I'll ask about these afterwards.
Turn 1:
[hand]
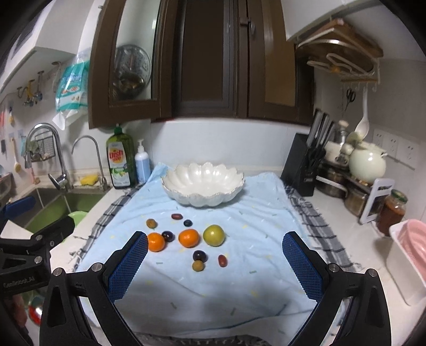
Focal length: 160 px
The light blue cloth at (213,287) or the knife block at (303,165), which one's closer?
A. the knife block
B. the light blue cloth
B. the light blue cloth
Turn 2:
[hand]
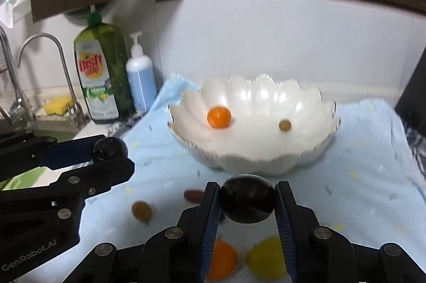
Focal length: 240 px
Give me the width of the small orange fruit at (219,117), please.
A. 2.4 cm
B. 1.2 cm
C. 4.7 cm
C. 4.7 cm
